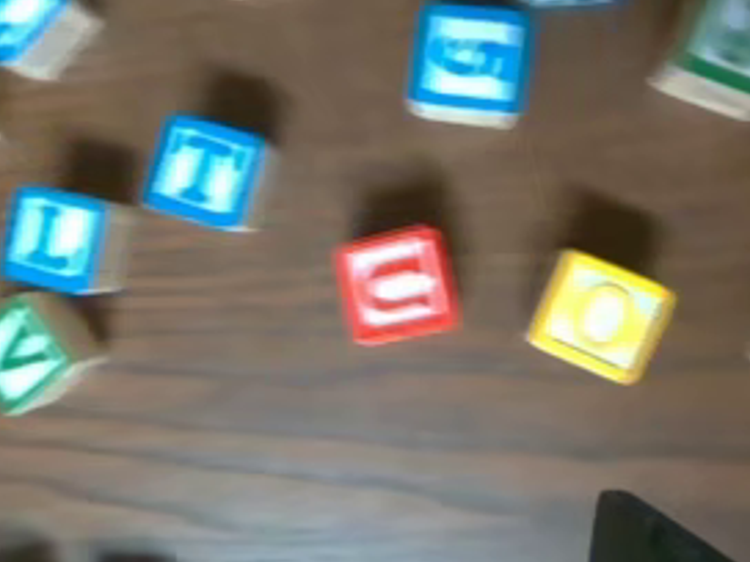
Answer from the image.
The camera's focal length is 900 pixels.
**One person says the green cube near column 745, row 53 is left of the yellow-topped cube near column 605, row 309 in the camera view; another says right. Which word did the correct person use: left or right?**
right

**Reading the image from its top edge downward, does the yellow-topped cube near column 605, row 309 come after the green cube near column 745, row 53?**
yes

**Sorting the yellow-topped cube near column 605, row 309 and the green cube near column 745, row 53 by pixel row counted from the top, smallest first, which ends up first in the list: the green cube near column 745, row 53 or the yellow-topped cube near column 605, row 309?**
the green cube

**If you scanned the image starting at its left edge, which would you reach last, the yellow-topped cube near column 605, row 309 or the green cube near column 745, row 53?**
the green cube

